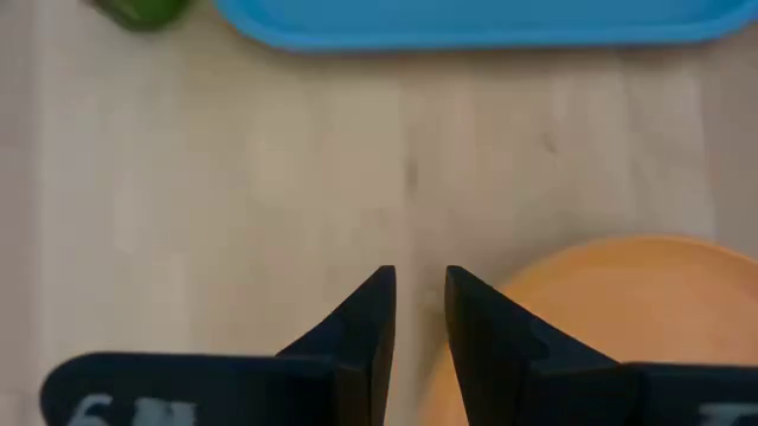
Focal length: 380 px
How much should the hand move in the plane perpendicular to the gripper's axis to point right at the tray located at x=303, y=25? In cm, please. 6.1 left, 8.7 up
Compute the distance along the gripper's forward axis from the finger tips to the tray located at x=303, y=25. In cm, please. 17.7
